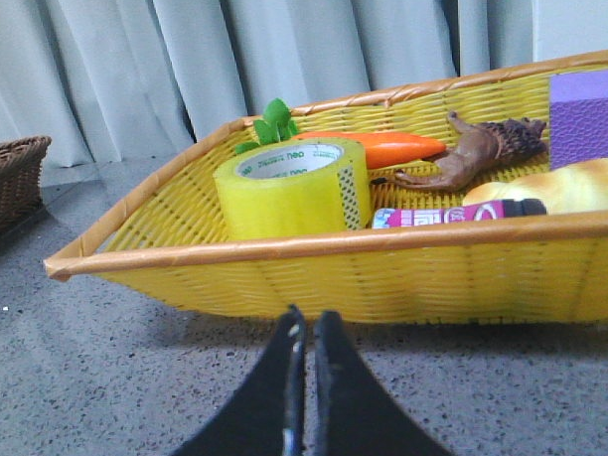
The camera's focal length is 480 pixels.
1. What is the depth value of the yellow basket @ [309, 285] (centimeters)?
22.4
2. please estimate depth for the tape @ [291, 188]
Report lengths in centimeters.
30.9
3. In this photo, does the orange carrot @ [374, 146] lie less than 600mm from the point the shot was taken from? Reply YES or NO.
YES.
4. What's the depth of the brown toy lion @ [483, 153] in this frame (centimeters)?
36.8
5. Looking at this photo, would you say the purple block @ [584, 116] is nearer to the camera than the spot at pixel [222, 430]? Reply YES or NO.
NO.
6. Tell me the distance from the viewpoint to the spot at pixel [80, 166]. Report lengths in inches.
27.5
